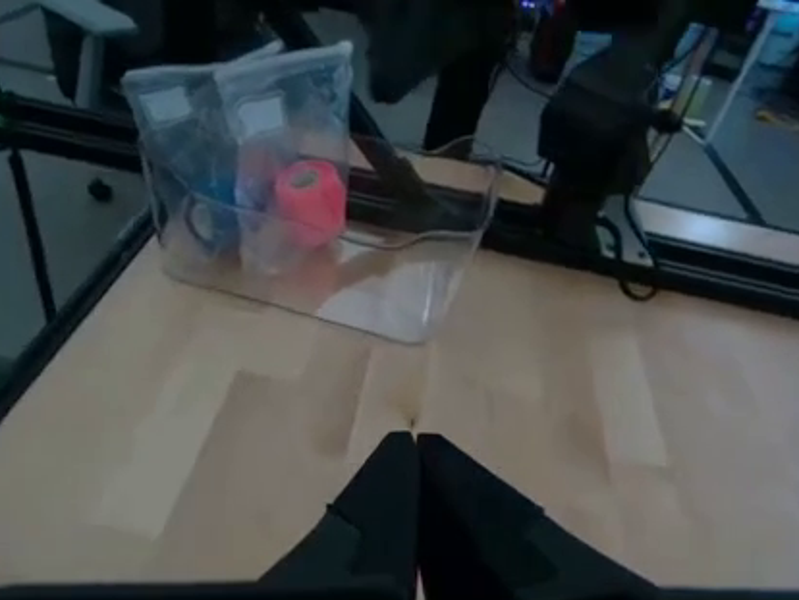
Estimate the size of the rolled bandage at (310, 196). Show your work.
Physical span ≈ 7.4 cm
Edge pixels: (310, 159), (310, 247)
Span in pixels = 247 - 159 = 88 px
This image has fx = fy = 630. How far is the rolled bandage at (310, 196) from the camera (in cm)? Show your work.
Depth = focal length × physical span / span in pixels = 630 × 7.4 / 88 = 53.0 cm
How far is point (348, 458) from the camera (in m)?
0.394
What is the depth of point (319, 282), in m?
0.520
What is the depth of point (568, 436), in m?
0.435
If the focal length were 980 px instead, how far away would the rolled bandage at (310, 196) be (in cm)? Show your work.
Depth = focal length × physical span / span in pixels = 980 × 7.4 / 88 = 82.4 cm
